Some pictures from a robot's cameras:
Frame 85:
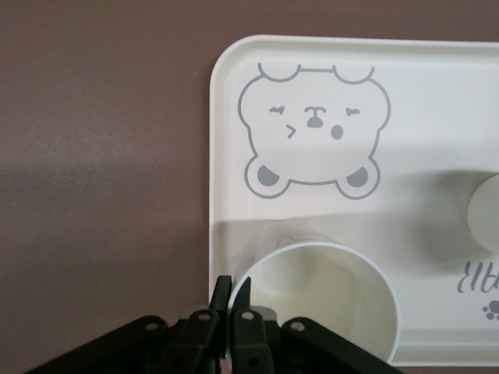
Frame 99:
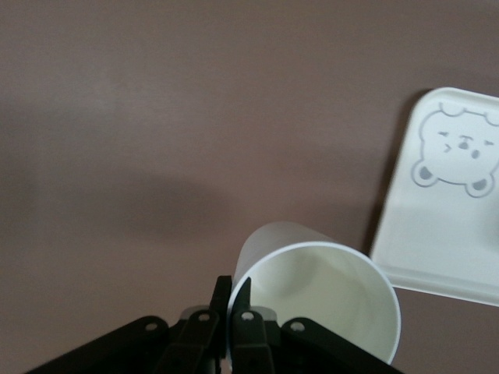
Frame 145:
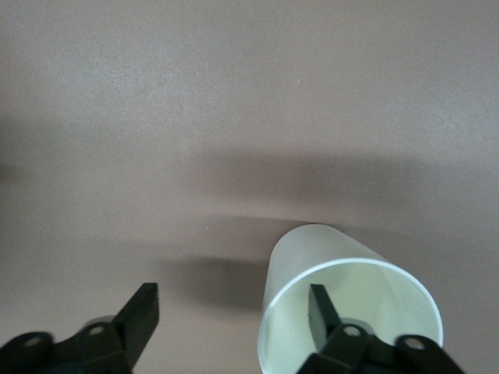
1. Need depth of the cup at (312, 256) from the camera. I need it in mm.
About 137 mm
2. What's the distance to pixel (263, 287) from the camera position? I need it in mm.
About 209 mm
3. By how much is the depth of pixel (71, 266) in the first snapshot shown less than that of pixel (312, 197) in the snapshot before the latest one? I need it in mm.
123 mm
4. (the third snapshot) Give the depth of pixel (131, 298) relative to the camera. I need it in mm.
About 135 mm
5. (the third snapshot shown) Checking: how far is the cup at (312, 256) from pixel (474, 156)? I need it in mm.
About 139 mm
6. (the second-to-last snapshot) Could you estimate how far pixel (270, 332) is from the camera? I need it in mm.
About 115 mm
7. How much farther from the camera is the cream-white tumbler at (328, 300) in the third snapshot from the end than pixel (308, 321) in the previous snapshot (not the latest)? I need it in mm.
84 mm
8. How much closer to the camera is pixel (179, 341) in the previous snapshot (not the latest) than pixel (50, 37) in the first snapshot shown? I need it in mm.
100 mm
